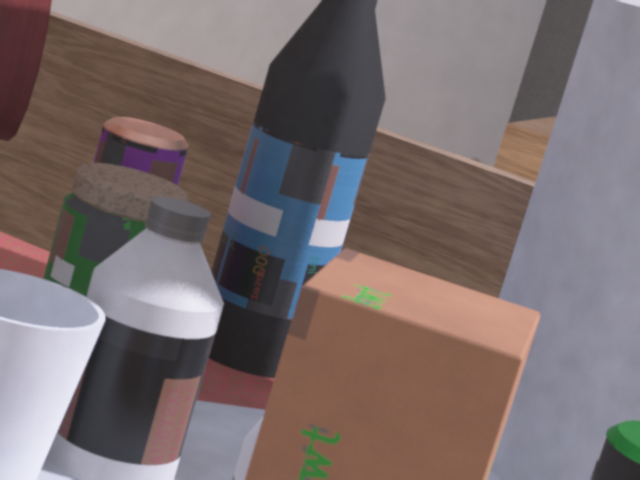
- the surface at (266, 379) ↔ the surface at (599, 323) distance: 24.0 cm
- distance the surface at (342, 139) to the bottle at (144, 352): 29.1 cm
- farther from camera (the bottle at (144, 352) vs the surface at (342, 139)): the surface at (342, 139)
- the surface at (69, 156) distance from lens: 145.4 cm
